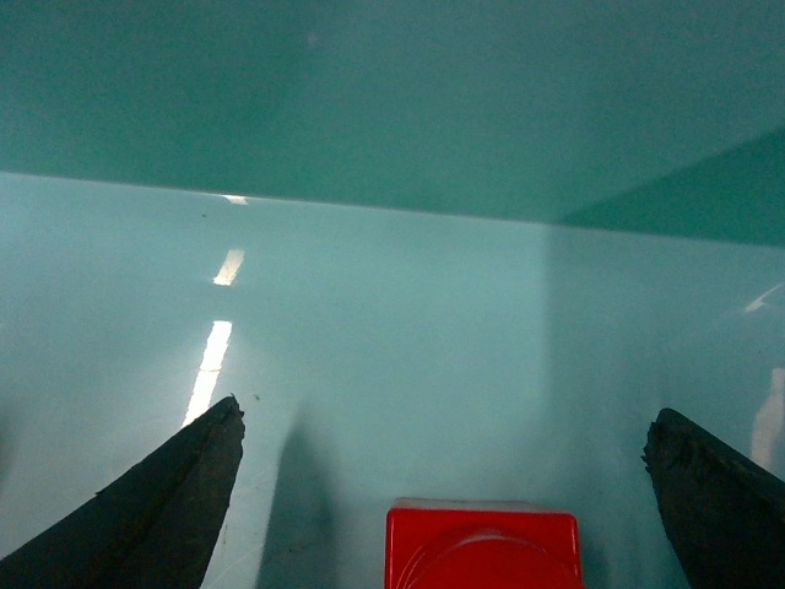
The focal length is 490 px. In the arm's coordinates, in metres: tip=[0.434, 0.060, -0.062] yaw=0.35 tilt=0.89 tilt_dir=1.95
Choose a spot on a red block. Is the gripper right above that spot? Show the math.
Red block: at (482, 545)
Where the gripper would land: (441, 426)
Offset right in the image: about 0.004 m
Offset up in the image: about -0.022 m
Image right, in the arm's axes = (cos(yaw), sin(yaw)) = (cos(0.35), sin(0.35)) = (0.939, 0.343)
Image up, in the arm's axes = (-sin(yaw), cos(yaw)) = (-0.343, 0.939)
Move = offset right * image right + offset up * image up = 0.004 * (0.939, 0.343) + (-0.022) * (-0.343, 0.939) = (0.011, -0.019) m
New position = tip + move = (0.434, 0.060) + (0.011, -0.019) = (0.445, 0.041) m
Length of the move = sqrt(0.011^2 + (-0.019)^2) = 0.022 m
Lined up (within 0.02 m)? 0.022 >= 0.02, so no
